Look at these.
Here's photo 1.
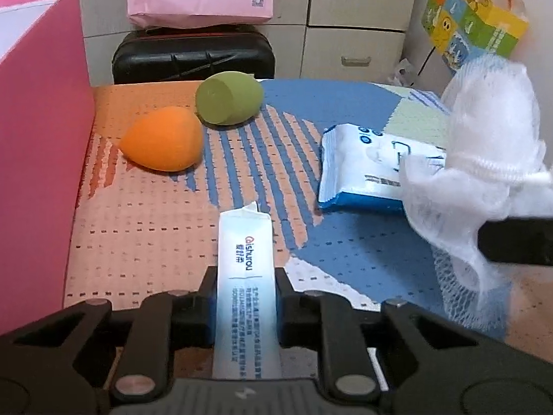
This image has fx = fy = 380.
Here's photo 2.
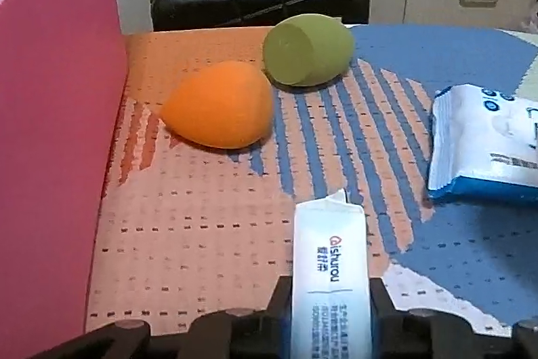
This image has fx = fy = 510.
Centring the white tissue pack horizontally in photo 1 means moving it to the left.
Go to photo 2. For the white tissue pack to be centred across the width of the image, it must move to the left.
